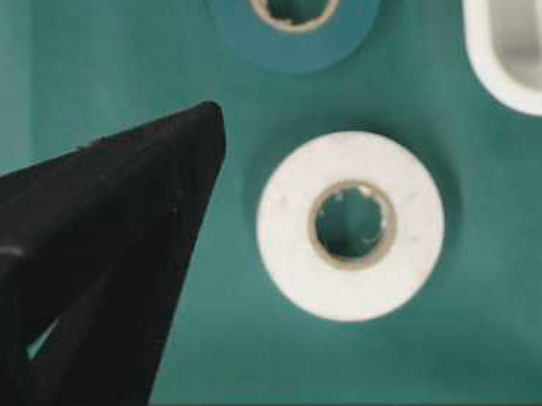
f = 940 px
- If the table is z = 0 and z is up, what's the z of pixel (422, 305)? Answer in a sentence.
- Its height is 0.000 m.
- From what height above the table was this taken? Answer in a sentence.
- The camera is at 0.392 m.
